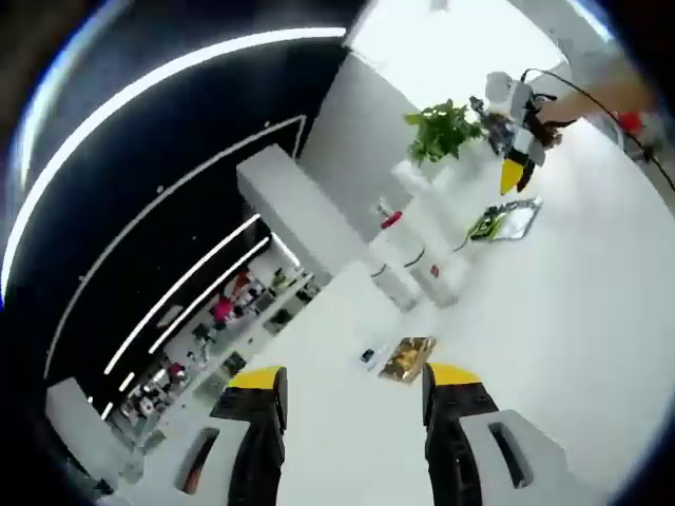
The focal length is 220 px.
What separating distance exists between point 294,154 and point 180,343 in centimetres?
453.4

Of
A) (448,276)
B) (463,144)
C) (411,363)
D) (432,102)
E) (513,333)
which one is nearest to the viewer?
(513,333)

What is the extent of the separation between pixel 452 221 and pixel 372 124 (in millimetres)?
2688

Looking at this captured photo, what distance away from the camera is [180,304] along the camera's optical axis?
12.558 feet

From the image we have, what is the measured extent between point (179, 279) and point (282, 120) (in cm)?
365.2

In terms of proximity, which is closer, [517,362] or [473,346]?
[517,362]

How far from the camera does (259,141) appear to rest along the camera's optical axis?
2656 mm

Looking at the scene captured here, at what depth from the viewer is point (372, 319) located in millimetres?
426

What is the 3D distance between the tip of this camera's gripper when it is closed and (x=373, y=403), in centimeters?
15.3

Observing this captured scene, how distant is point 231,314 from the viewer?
13.731ft

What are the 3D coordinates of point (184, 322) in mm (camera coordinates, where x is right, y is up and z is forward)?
(-3557, -1226, 3754)

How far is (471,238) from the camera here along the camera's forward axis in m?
0.370

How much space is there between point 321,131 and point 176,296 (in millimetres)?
4386

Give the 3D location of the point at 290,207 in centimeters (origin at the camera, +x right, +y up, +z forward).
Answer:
(-74.8, 75.0, 274.8)

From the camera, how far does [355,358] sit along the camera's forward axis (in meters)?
0.344

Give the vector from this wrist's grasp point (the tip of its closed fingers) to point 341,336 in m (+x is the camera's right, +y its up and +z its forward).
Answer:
(-0.013, -0.105, 0.344)

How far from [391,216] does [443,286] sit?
15.0 centimetres

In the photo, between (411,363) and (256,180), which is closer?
(411,363)

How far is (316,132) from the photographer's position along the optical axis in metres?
3.042

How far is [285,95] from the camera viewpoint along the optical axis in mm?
2156

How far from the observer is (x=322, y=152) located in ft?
10.791

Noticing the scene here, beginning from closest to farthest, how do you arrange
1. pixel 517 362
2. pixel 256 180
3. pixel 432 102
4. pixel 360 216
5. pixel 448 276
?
pixel 517 362, pixel 448 276, pixel 432 102, pixel 256 180, pixel 360 216

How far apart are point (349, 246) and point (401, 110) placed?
1.861 m

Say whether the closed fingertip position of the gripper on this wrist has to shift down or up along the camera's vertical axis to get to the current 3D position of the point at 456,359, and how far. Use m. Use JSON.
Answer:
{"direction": "down", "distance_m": 0.047}

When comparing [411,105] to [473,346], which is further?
[411,105]

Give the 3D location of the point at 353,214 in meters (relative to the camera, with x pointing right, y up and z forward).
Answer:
(0.092, 0.889, 3.847)

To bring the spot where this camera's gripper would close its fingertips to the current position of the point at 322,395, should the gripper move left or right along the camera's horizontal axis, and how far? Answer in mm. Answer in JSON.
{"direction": "left", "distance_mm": 39}
